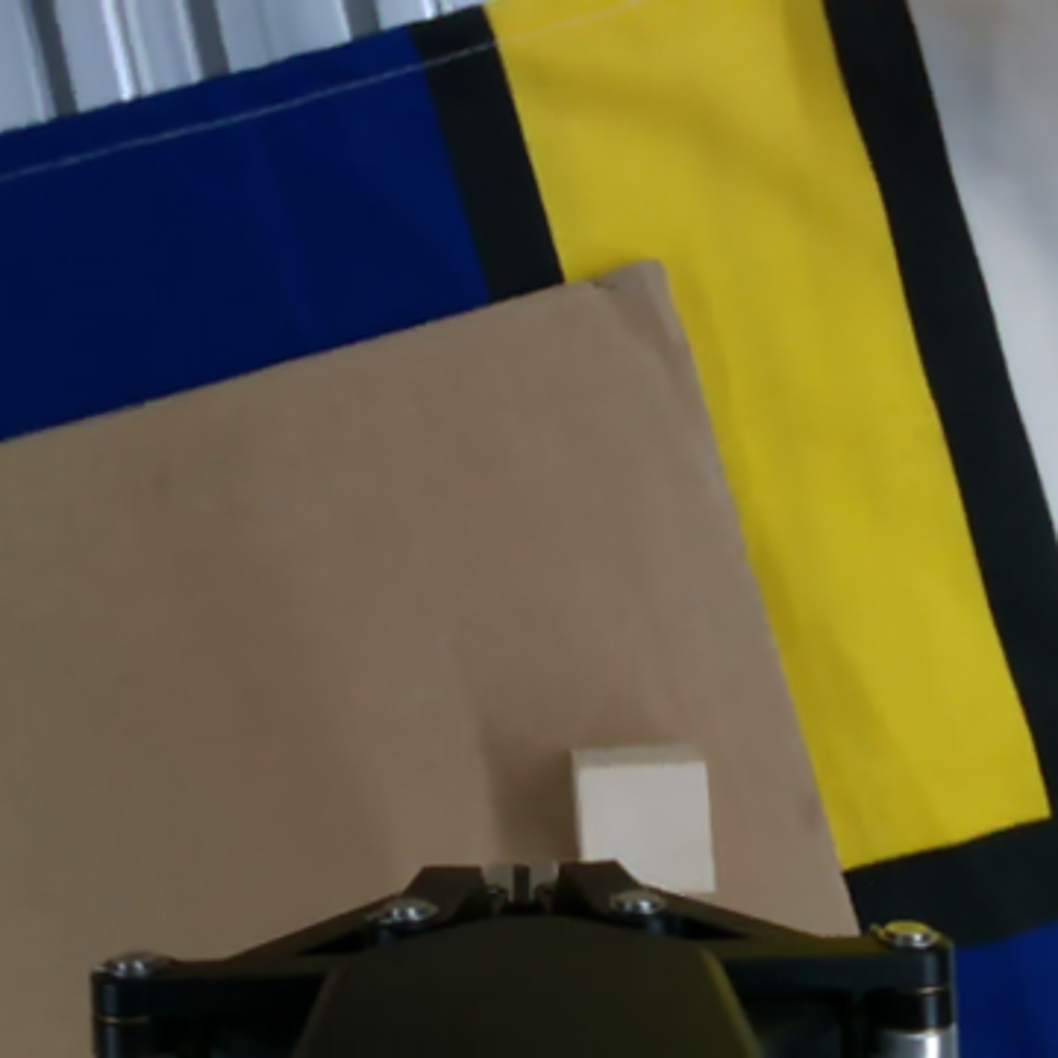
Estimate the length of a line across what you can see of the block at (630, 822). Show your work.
Actual size ≈ 3.1 cm
Opposite edges: (577, 826), (709, 817)
Apparent size = √((709 - 577)² + (826 - 817)²) = 132 px
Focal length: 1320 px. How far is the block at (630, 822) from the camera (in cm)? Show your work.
Distance = focal length · actual size / apparent size = 1320 · 3.1 / 132 = 31.0 cm
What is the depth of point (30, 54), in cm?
34.2
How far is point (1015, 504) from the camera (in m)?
0.34
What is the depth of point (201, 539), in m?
0.34
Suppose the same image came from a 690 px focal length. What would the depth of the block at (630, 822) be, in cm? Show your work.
Distance = focal length · actual size / apparent size = 690 · 3.1 / 132 = 16.2 cm
